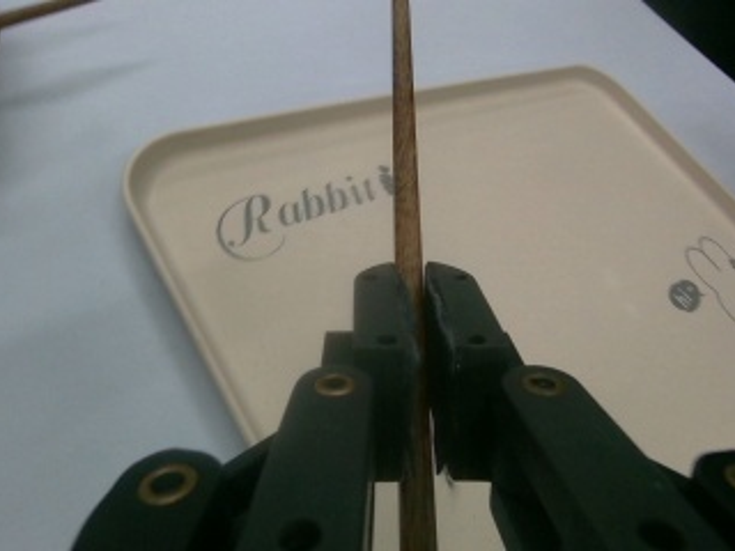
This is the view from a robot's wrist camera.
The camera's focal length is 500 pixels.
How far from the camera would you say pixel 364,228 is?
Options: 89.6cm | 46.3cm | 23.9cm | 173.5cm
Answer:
23.9cm
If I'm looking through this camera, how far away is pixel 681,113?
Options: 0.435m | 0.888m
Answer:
0.435m
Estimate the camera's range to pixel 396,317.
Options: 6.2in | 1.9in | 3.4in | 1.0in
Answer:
3.4in
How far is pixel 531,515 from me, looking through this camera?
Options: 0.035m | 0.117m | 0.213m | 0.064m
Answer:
0.064m
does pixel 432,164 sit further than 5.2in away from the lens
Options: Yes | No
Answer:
Yes
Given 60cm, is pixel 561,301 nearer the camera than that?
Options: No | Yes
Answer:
Yes
